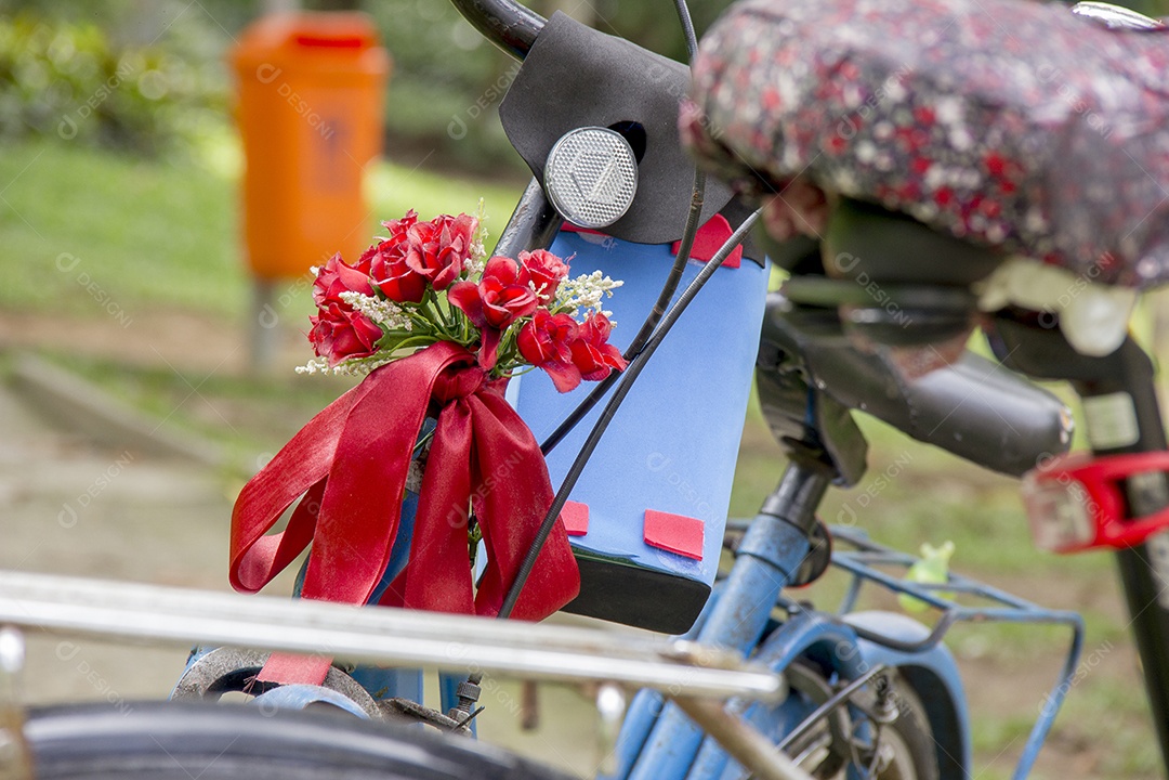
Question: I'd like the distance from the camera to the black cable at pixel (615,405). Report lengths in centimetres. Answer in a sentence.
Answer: From the viewpoint of this photo, the black cable at pixel (615,405) is 115 cm away.

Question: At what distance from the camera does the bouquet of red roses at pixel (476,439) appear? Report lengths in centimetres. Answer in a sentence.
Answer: Along the camera's viewing axis, the bouquet of red roses at pixel (476,439) is 111 cm out.

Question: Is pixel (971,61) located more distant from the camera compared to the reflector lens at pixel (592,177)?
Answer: no

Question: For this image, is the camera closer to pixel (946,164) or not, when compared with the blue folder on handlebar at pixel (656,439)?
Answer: yes

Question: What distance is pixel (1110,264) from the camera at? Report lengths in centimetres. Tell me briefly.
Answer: The distance between the lens and pixel (1110,264) is 85 cm.

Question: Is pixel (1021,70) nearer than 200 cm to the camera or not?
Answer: yes

